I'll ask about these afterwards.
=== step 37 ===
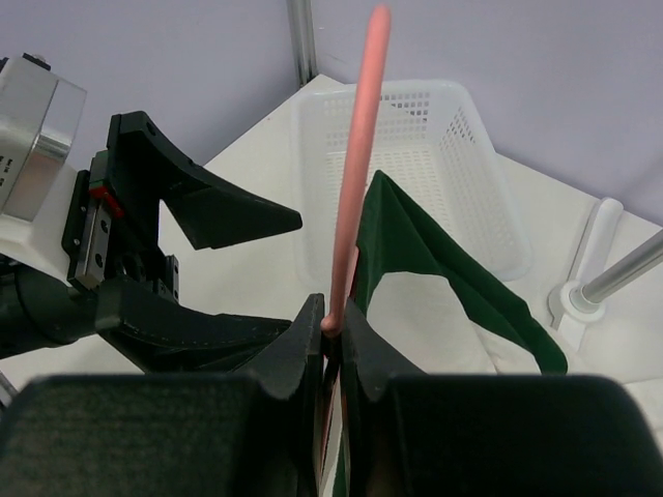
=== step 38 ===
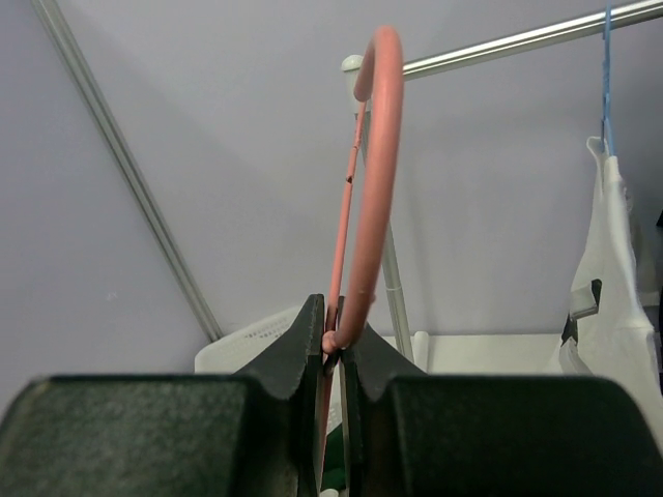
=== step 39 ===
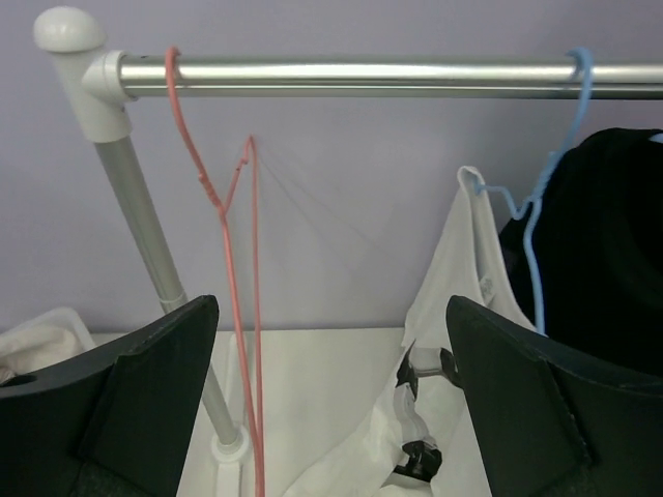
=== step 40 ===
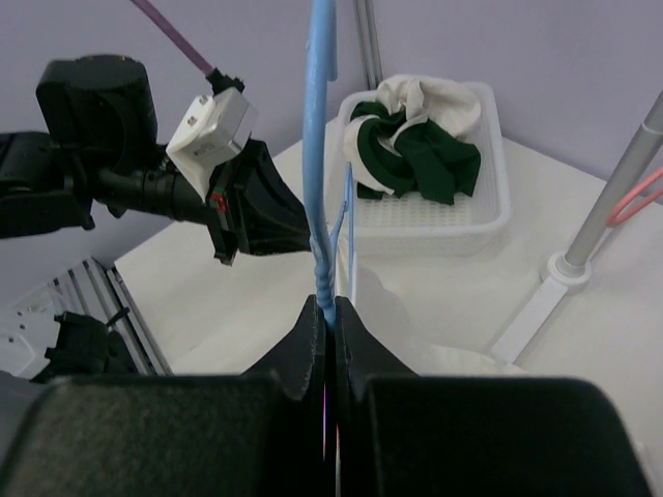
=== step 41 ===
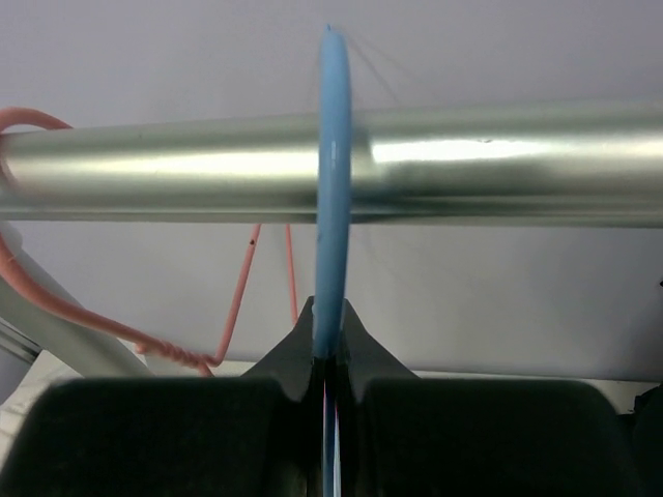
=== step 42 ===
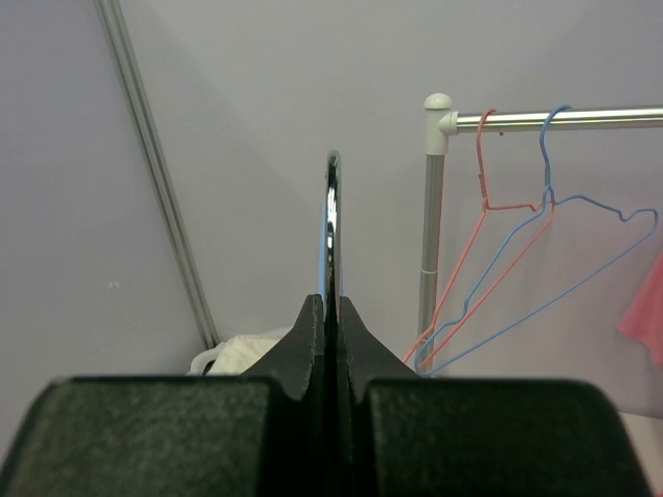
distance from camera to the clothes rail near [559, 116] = 38.2 centimetres
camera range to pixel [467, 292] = 72.9 centimetres
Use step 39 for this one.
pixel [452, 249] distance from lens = 45.9 centimetres
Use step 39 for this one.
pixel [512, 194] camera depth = 52.2 centimetres
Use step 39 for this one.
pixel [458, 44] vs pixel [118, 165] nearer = pixel [118, 165]
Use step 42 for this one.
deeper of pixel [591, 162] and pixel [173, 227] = pixel [173, 227]
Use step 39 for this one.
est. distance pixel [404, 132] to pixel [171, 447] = 41.3 centimetres
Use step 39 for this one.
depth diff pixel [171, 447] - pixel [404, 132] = -34.7 centimetres
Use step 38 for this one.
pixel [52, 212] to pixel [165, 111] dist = 29.7 centimetres
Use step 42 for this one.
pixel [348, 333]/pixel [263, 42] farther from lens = pixel [263, 42]
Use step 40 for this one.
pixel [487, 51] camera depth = 68.0 centimetres
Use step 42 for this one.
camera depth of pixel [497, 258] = 68.2 centimetres
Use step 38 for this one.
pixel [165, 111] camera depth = 82.9 centimetres
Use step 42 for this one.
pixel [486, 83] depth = 58.1 centimetres
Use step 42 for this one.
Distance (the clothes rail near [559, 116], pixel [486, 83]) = 23.0 centimetres
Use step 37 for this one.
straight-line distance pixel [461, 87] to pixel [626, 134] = 22.6 centimetres
